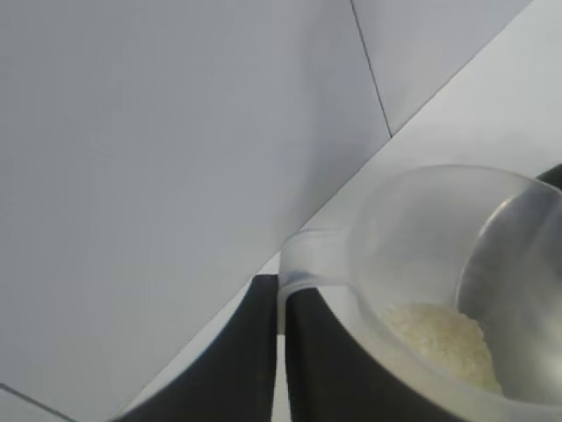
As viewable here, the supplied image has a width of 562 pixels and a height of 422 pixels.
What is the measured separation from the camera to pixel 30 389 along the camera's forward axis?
33.6 centimetres

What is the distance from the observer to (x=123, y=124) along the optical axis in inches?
12.38

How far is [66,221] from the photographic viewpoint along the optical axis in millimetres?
312

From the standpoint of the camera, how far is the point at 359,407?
6.4 cm

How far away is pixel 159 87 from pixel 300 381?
0.285 metres

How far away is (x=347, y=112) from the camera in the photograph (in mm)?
449

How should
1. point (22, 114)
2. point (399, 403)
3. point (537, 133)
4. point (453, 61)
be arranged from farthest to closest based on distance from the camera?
1. point (453, 61)
2. point (537, 133)
3. point (22, 114)
4. point (399, 403)

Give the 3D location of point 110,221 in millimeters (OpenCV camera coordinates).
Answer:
(-128, 15, 331)

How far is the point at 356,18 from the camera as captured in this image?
41.1cm

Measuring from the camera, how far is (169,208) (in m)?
0.359

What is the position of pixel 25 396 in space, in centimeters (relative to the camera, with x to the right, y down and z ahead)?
(-19.0, 14.3, 33.5)

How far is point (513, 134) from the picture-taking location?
42.0cm

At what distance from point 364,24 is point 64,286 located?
0.332m

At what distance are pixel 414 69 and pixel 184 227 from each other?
0.967 ft

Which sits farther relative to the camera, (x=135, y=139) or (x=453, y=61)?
(x=453, y=61)

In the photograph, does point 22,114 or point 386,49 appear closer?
point 22,114

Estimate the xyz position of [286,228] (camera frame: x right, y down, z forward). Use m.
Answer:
(0.000, 0.028, 0.451)

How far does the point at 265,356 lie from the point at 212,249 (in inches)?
12.86

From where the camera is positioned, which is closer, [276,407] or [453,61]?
[276,407]

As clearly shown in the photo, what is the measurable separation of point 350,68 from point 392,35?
5.8cm

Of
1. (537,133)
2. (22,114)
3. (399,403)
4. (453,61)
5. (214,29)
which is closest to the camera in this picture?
(399,403)

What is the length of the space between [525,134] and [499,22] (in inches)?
8.41

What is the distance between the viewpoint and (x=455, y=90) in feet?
1.682
